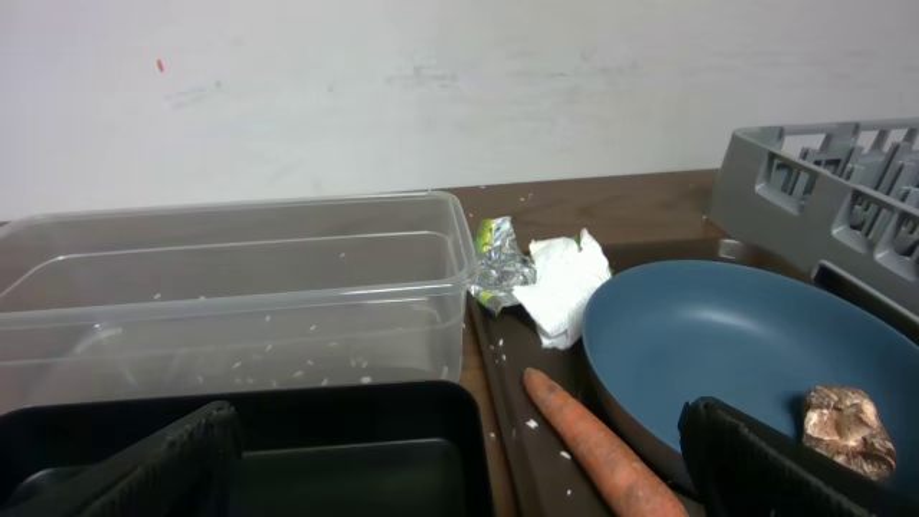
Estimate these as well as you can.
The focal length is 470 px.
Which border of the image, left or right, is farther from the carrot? left
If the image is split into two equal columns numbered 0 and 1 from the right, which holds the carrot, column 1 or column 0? column 0
